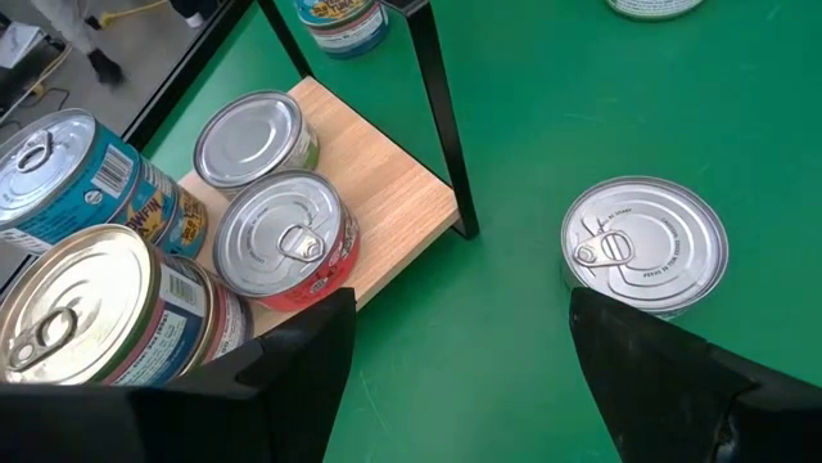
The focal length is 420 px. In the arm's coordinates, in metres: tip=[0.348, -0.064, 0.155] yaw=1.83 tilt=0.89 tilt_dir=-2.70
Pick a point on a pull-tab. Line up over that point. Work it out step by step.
Pull-tab: pixel (306, 251)
Going straight down, the gripper lands at: (490, 400)
Gap right in the picture ≈ -0.095 m
Gap up in the picture ≈ 0.073 m
Picture right, in the arm's axes = (cos(yaw), sin(yaw)) = (cos(1.83), sin(1.83)) = (-0.256, 0.967)
Picture up, in the arm's axes = (-sin(yaw), cos(yaw)) = (-0.967, -0.256)
Move = gap right * picture right + gap up * picture up = -0.095 * (-0.256, 0.967) + 0.073 * (-0.967, -0.256) = (-0.046, -0.111) m
Target = tip + move = (0.348, -0.064) + (-0.046, -0.111) = (0.302, -0.175) m
Distance to move = sqrt((-0.046)^2 + (-0.111)^2) = 0.120 m
Lined up before the move (within 0.02 m)? 0.120 >= 0.02, so no
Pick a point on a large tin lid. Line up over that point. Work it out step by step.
Large tin lid: pixel (644, 232)
Going straight down, the gripper lands at: (490, 400)
Gap right in the picture ≈ 0.097 m
Gap up in the picture ≈ 0.083 m
Picture right, in the arm's axes = (cos(yaw), sin(yaw)) = (cos(1.83), sin(1.83)) = (-0.256, 0.967)
Picture up, in the arm's axes = (-sin(yaw), cos(yaw)) = (-0.967, -0.256)
Move = gap right * picture right + gap up * picture up = 0.097 * (-0.256, 0.967) + 0.083 * (-0.967, -0.256) = (-0.105, 0.073) m
Target = tip + move = (0.348, -0.064) + (-0.105, 0.073) = (0.243, 0.009) m
Distance to move = sqrt((-0.105)^2 + 0.073^2) = 0.128 m
Lined up before the move (within 0.02 m)? 0.128 >= 0.02, so no
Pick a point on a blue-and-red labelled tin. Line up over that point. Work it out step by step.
Blue-and-red labelled tin: pixel (347, 23)
Going straight down, the gripper lands at: (490, 400)
Gap right in the picture ≈ -0.101 m
Gap up in the picture ≈ 0.327 m
Picture right, in the arm's axes = (cos(yaw), sin(yaw)) = (cos(1.83), sin(1.83)) = (-0.256, 0.967)
Picture up, in the arm's axes = (-sin(yaw), cos(yaw)) = (-0.967, -0.256)
Move = gap right * picture right + gap up * picture up = -0.101 * (-0.256, 0.967) + 0.327 * (-0.967, -0.256) = (-0.290, -0.181) m
Target = tip + move = (0.348, -0.064) + (-0.290, -0.181) = (0.058, -0.245) m
Distance to move = sqrt((-0.290)^2 + (-0.181)^2) = 0.342 m
Lined up before the move (within 0.02 m)? 0.342 >= 0.02, so no
